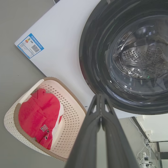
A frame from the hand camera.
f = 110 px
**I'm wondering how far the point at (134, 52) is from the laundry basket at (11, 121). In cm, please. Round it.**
Roughly 44 cm.

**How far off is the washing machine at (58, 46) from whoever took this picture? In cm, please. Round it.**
I'd say 44 cm.

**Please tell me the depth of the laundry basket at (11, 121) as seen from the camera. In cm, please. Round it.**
Maybe 35 cm.

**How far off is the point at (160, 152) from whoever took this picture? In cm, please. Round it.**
148 cm from the camera.

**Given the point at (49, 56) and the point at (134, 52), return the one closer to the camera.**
The nearer one is the point at (134, 52).

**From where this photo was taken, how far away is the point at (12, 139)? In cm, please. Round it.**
Maybe 43 cm.

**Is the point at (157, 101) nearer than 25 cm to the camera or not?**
No.

